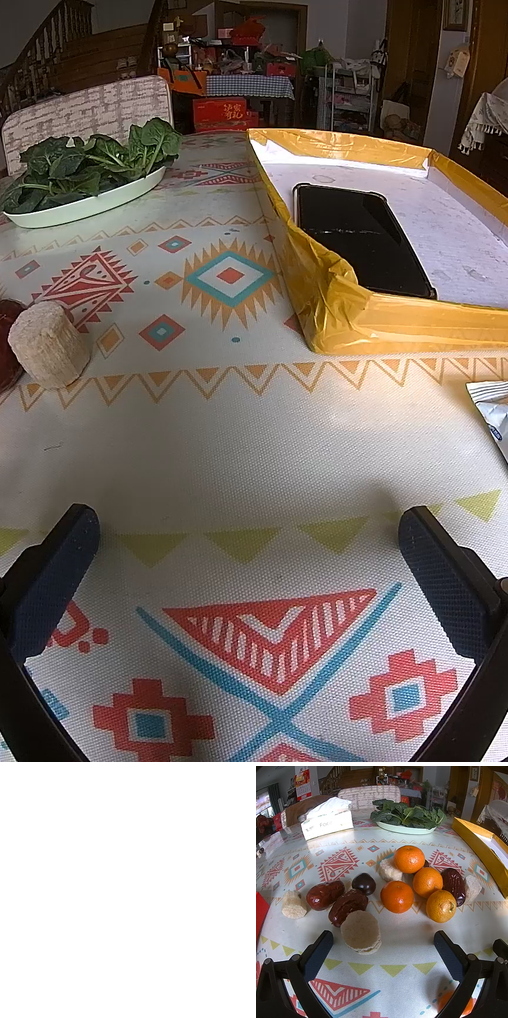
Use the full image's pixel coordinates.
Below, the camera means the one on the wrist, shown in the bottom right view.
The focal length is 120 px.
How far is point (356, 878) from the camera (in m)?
0.13
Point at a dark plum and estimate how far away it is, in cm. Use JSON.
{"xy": [363, 883], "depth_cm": 12.9}
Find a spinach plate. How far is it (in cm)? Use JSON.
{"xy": [407, 817], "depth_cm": 22.9}
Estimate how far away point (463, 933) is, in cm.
11.2
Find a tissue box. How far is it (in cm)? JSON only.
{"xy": [326, 824], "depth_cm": 23.7}
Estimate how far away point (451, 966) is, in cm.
6.7
